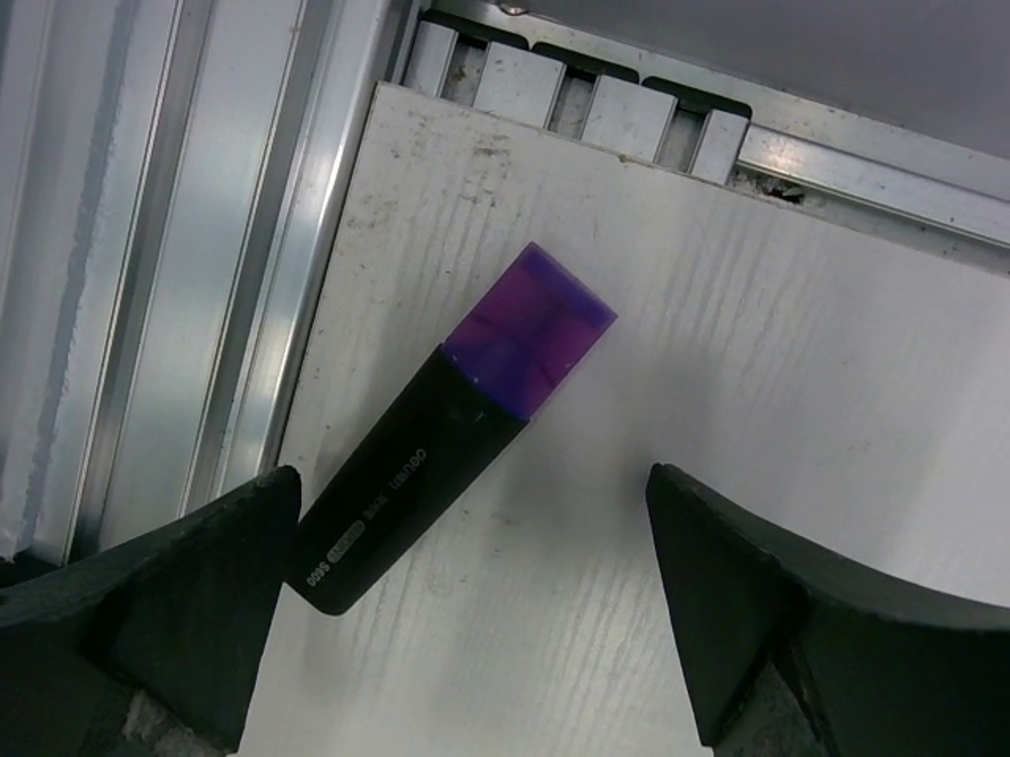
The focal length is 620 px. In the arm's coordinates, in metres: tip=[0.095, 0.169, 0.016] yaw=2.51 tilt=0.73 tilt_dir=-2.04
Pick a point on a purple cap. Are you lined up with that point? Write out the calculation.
Purple cap: at (534, 324)
Going straight down, the gripper lands at: (481, 484)
Error right in the image ~ 0.012 m
Error up in the image ~ 0.039 m
Image right, in the arm's axes = (cos(yaw), sin(yaw)) = (cos(2.51), sin(2.51)) = (-0.807, 0.590)
Image up, in the arm's axes = (-sin(yaw), cos(yaw)) = (-0.590, -0.807)
Move = error right * image right + error up * image up = 0.012 * (-0.807, 0.590) + 0.039 * (-0.590, -0.807) = (-0.033, -0.024) m
New position = tip + move = (0.095, 0.169) + (-0.033, -0.024) = (0.062, 0.145) m
Distance to move = sqrt((-0.033)**2 + (-0.024)**2) = 0.041 m
Lined up (within 0.02 m)? 0.041 >= 0.02, so no
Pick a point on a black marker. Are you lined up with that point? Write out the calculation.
Black marker: at (482, 385)
Going straight down, the gripper lands at: (481, 484)
Error right in the image ~ 0.002 m
Error up in the image ~ 0.025 m
Image right, in the arm's axes = (cos(yaw), sin(yaw)) = (cos(2.51), sin(2.51)) = (-0.807, 0.590)
Image up, in the arm's axes = (-sin(yaw), cos(yaw)) = (-0.590, -0.807)
Move = error right * image right + error up * image up = 0.002 * (-0.807, 0.590) + 0.025 * (-0.590, -0.807) = (-0.016, -0.019) m
New position = tip + move = (0.095, 0.169) + (-0.016, -0.019) = (0.079, 0.150) m
Distance to move = sqrt((-0.016)**2 + (-0.019)**2) = 0.025 m
Lined up (within 0.02 m)? 0.025 >= 0.02, so no
